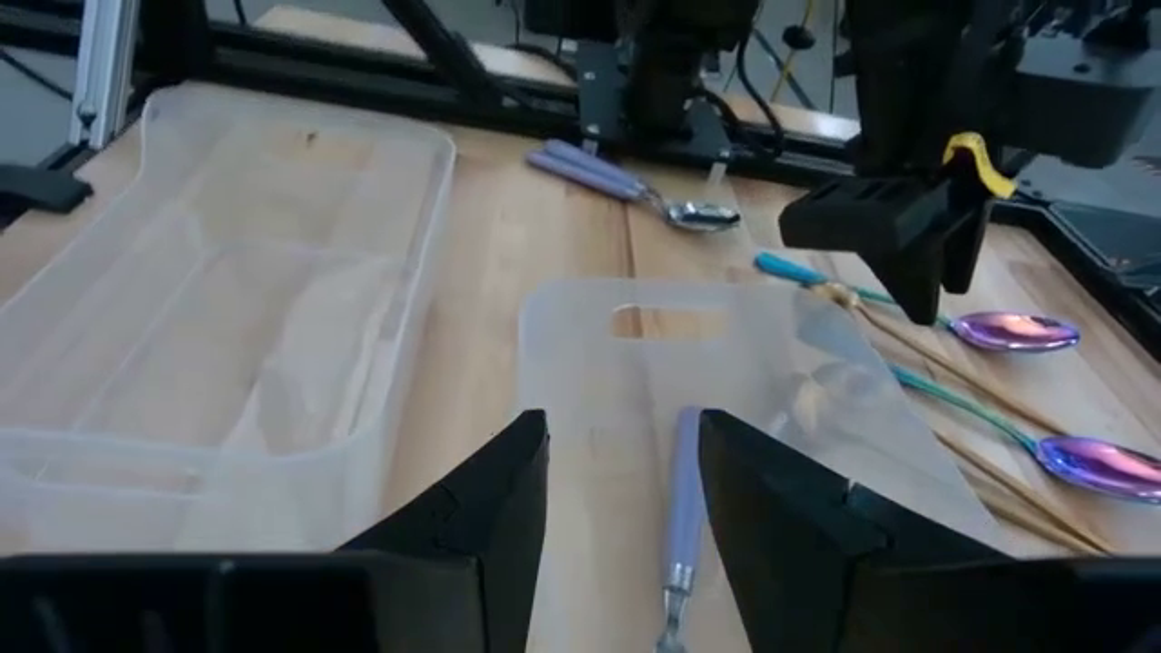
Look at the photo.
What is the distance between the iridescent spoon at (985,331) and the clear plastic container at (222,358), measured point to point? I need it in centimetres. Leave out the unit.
45.9

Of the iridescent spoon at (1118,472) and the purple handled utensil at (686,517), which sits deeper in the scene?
iridescent spoon

